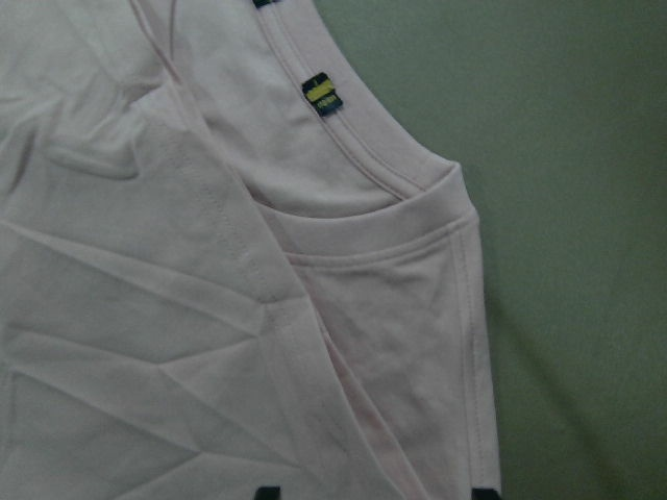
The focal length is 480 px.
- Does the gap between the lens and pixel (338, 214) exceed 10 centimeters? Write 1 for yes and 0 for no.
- 1
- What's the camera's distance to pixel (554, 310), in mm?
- 193 millimeters
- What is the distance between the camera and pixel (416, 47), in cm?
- 20.2 centimeters
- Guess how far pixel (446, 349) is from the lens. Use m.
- 0.194 meters
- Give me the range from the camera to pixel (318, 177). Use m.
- 0.204 meters
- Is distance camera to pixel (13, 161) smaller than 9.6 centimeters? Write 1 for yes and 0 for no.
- 0
